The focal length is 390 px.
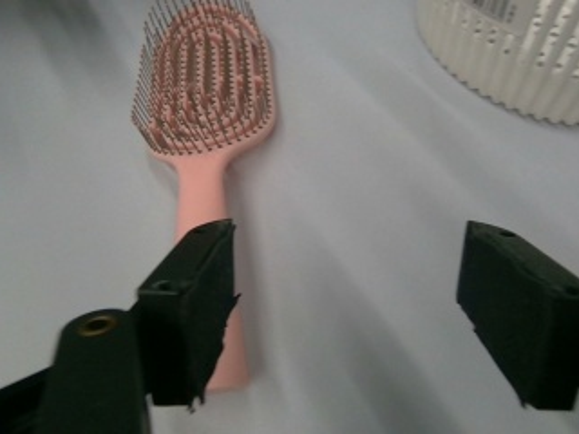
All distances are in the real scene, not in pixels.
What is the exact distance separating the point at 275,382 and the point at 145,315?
0.321 feet

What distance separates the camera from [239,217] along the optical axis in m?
0.19

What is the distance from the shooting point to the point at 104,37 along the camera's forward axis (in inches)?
10.96

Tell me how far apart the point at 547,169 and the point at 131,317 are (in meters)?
0.19

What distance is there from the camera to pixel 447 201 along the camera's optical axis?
179 mm

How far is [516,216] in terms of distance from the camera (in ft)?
0.56

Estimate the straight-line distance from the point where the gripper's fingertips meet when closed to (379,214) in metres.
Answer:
0.07

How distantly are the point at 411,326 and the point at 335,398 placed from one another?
0.04m

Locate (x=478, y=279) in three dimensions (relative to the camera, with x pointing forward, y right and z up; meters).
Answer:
(0.091, 0.045, -0.015)

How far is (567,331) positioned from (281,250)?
12.6 cm

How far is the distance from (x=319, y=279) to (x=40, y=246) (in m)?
0.14

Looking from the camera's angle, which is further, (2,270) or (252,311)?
(2,270)

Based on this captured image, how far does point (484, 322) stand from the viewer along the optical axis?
0.291 feet

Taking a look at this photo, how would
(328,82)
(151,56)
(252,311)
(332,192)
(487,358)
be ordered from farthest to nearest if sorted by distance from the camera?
1. (151,56)
2. (328,82)
3. (332,192)
4. (252,311)
5. (487,358)

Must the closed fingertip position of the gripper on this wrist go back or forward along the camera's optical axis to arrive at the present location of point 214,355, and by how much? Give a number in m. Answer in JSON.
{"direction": "back", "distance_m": 0.028}

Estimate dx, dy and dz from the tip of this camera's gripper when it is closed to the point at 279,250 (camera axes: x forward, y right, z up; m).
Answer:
(0.068, -0.019, -0.009)

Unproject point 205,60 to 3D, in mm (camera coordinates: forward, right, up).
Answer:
(230, -48, 91)

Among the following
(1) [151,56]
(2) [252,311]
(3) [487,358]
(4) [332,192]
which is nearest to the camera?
(3) [487,358]

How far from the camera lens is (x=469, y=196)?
7.02 inches

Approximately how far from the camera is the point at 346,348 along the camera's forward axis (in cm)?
15.5

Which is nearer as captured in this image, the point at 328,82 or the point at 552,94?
the point at 552,94

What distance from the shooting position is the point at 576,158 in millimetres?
179

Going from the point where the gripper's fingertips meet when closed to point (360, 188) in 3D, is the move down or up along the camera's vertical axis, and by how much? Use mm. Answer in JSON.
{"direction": "up", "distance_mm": 20}

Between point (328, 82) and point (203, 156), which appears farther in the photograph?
point (328, 82)

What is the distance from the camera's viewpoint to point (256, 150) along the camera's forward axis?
21.0 centimetres

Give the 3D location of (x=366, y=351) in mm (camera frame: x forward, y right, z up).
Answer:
(153, 30, -53)

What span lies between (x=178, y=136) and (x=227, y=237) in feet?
0.41
